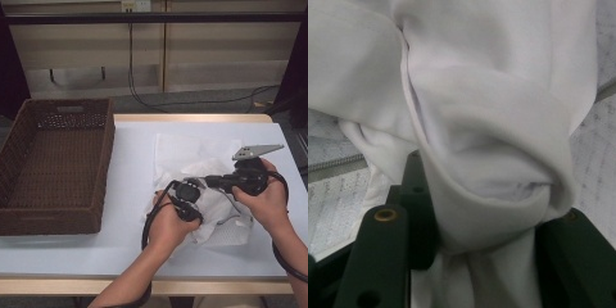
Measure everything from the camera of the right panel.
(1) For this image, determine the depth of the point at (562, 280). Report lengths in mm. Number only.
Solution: 61
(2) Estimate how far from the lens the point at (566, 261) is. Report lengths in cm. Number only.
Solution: 6.4
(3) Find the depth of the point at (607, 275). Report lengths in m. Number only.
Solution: 0.059
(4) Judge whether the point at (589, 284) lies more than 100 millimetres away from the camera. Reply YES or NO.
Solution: NO
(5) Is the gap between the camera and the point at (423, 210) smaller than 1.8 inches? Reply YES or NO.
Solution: NO
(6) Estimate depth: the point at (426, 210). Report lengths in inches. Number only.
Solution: 3.2
